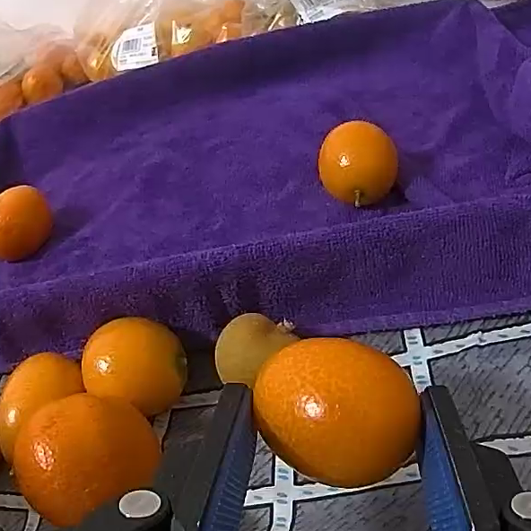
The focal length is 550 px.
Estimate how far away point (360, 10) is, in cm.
33.0
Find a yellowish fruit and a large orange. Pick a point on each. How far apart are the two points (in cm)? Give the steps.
Yellowish fruit: pixel (248, 339), depth ≈ 15.7 cm
Large orange: pixel (337, 408), depth ≈ 10.1 cm
Difference across the image ≈ 2.6 cm
Depth difference = 15.7 - 10.1 = 5.6 cm
Distance = √(difference across the image² + depth difference²) = √(2.6² + 5.6²) = 6.2 cm
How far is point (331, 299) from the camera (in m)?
0.167
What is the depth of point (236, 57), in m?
0.318
